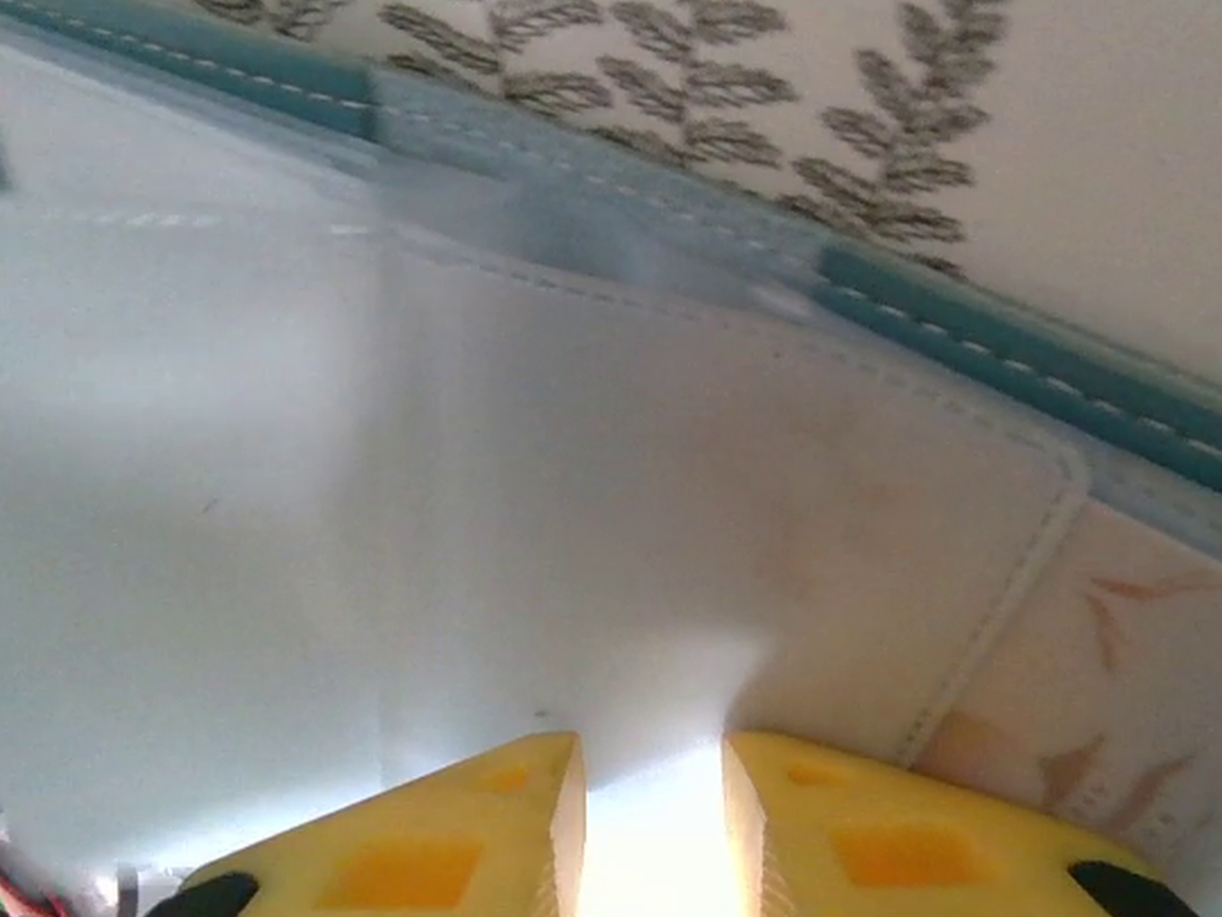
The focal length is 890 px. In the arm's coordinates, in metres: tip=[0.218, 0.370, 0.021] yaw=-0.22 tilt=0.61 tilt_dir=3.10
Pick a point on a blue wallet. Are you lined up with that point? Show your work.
Blue wallet: at (383, 426)
Where the gripper would land if lowered straight down: (660, 768)
Gap right in the picture ~ -0.030 m
Gap up in the picture ~ 0.034 m
Picture right, in the arm's axes = (cos(yaw), sin(yaw)) = (cos(-0.22), sin(-0.22)) = (0.976, -0.218)
Picture up, in the arm's axes = (-sin(yaw), cos(yaw)) = (0.218, 0.976)
Move = gap right * picture right + gap up * picture up = -0.030 * (0.976, -0.218) + 0.034 * (0.218, 0.976) = (-0.022, 0.040) m
Goal = tip + move = (0.218, 0.370) + (-0.022, 0.040) = (0.196, 0.410) m
Distance to move = sqrt((-0.022)**2 + 0.040**2) = 0.046 m
Lined up (within 0.02 m)? 0.046 >= 0.02, so no
